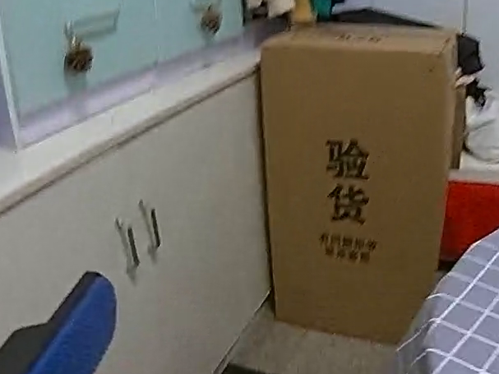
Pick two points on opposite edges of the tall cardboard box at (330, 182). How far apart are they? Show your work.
True size ~ 44.9 cm
Endpoints: (266, 181), (445, 185)
Apparent size = sqrt((445 - 266)**2 + (185 - 181)**2) = 179 px
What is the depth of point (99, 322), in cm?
10.3
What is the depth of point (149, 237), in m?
0.873
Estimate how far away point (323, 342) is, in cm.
136.1
